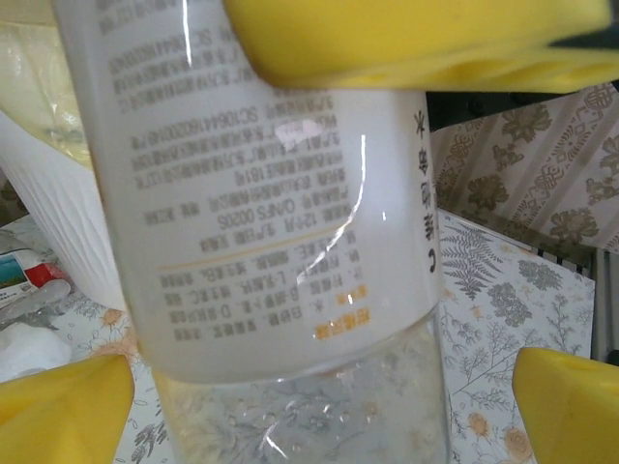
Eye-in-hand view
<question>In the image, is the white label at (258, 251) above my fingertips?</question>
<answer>yes</answer>
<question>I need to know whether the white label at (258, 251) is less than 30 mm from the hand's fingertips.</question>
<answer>no</answer>
